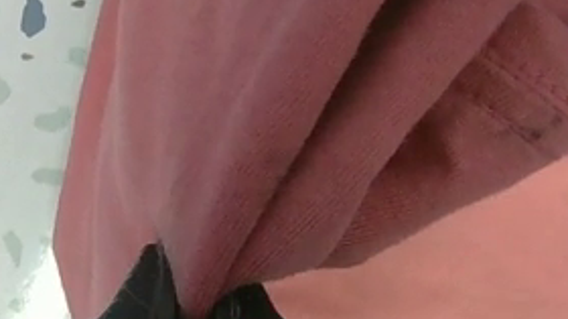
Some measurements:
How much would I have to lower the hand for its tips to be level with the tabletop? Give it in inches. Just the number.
8.7

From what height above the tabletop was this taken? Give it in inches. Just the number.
14.2

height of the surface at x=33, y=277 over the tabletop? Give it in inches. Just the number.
0.0

